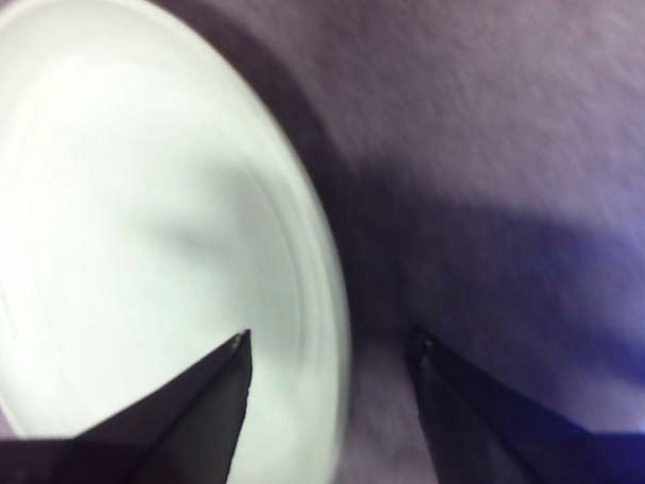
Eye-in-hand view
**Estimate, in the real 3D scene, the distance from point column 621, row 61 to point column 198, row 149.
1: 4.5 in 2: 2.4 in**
1

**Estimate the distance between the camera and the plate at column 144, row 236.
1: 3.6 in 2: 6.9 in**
2

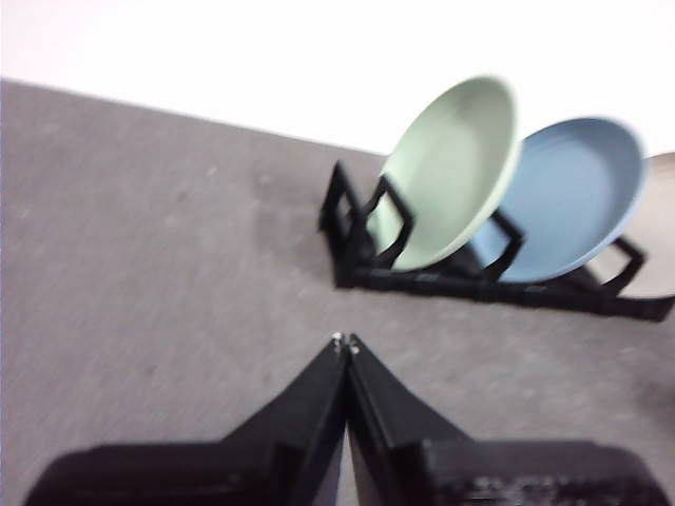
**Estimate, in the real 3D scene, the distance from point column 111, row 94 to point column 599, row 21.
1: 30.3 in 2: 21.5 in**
1

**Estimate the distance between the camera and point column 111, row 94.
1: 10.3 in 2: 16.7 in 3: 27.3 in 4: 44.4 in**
3

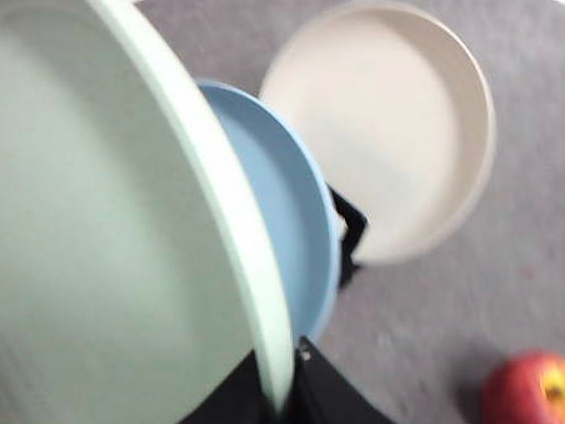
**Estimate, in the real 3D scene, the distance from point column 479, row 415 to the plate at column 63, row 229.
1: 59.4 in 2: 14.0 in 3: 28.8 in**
2

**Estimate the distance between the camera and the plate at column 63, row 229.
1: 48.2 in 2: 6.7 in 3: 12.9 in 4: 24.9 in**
2

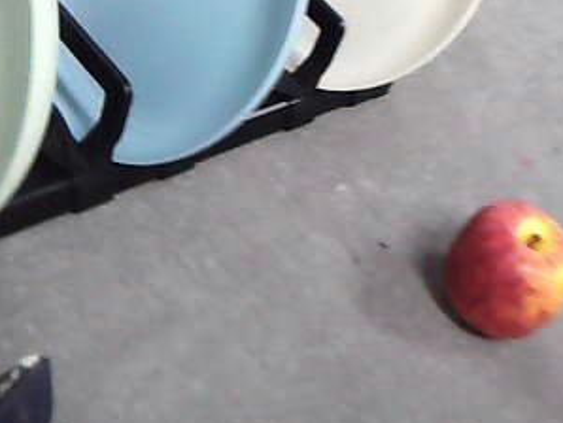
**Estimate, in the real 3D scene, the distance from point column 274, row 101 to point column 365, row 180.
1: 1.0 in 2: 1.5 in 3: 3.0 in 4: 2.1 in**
3

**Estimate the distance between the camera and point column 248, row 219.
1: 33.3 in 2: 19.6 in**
2

